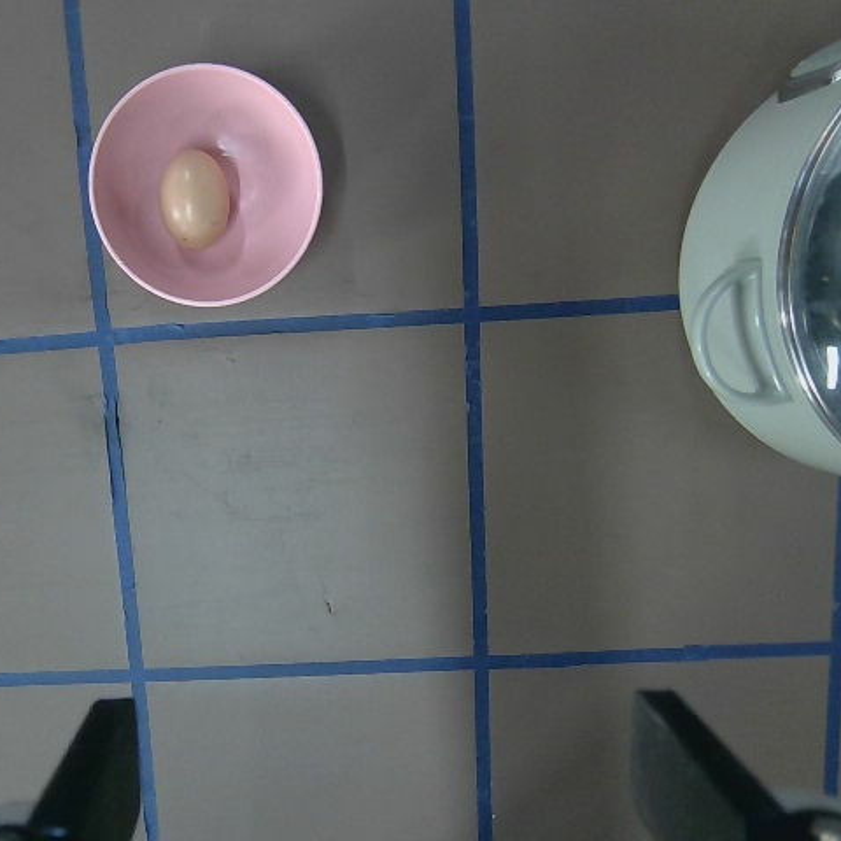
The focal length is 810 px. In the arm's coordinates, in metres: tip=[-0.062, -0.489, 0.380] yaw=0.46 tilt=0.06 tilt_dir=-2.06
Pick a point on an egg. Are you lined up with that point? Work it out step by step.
Egg: at (195, 195)
Where the gripper would land: (364, 428)
Error right in the picture ≈ -0.103 m
Error up in the picture ≈ 0.147 m
Picture right, in the arm's axes = (cos(yaw), sin(yaw)) = (cos(0.46), sin(0.46)) = (0.896, 0.444)
Picture up, in the arm's axes = (-sin(yaw), cos(yaw)) = (-0.444, 0.896)
Move = error right * picture right + error up * picture up = -0.103 * (0.896, 0.444) + 0.147 * (-0.444, 0.896) = (-0.158, 0.086) m
New position = tip + move = (-0.062, -0.489) + (-0.158, 0.086) = (-0.220, -0.403) m
Distance to move = sqrt((-0.158)^2 + 0.086^2) = 0.180 m
Lined up (within 0.02 m)? 0.180 >= 0.02, so no
